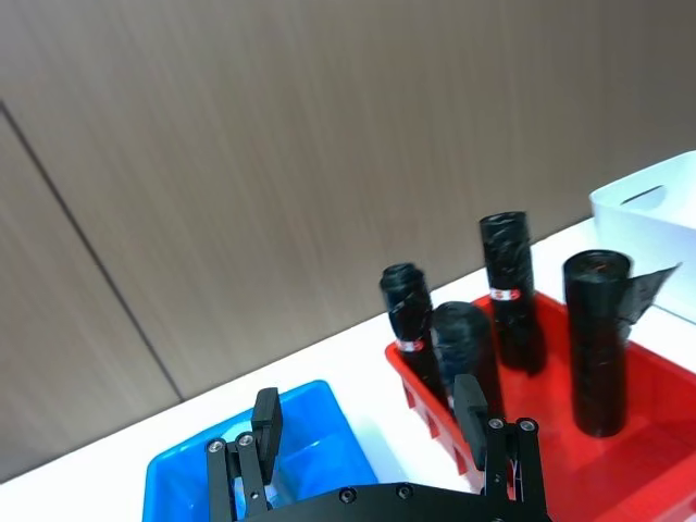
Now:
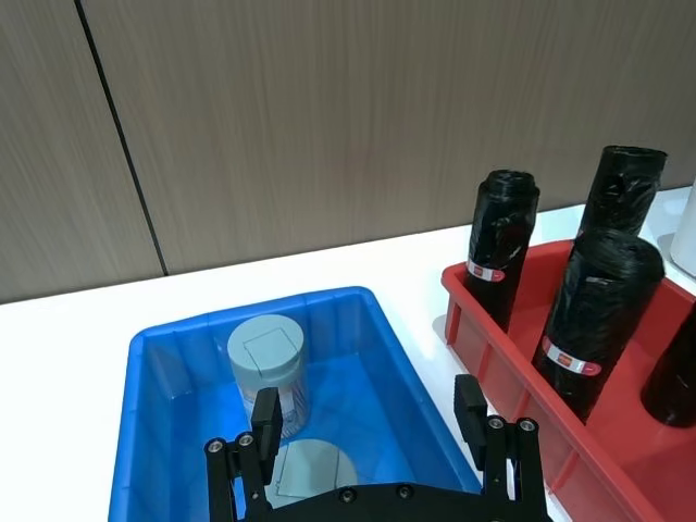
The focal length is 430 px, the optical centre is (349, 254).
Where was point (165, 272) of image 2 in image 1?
[181, 399]
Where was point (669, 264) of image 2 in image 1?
hidden
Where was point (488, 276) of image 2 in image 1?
[411, 347]
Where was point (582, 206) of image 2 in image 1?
hidden
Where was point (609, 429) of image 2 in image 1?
[548, 452]
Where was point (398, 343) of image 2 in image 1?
[345, 421]
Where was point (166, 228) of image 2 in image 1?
[174, 365]
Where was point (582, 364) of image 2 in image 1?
hidden
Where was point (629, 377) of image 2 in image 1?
[565, 401]
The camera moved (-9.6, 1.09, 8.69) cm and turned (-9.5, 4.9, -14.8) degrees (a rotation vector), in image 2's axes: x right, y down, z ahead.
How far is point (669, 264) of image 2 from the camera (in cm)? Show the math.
Match in image 1: hidden, so can't triangulate
Depth by eye ≈ 48.7 cm
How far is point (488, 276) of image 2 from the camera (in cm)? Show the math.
Match in image 1: (411, 347)
Lens distortion: small
Without the rotation = (411, 347) rotated by (9.5, -4.9, 14.8) degrees = (357, 282)
Shift in x = 357 - 488 = -131 px
Pixels from centre = 357 - 349 = 8 px
Depth = (focal length · move right - pixels from centre · move ahead) / shift = (430 · (-9.6) - 8 · 8.69) / (-131) = (-4128 - 69.52) / (-131) = -4197.52 / (-131) = 32.0 cm
